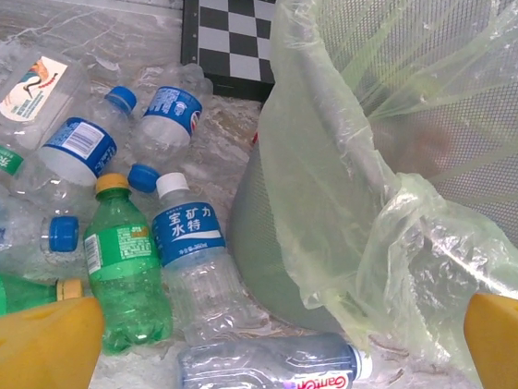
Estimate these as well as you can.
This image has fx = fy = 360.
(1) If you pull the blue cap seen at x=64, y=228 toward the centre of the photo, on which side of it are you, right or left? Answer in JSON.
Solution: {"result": "right"}
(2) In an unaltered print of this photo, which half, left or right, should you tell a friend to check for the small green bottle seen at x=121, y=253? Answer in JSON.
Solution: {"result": "left"}
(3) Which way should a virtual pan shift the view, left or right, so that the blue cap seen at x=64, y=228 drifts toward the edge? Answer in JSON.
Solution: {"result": "right"}
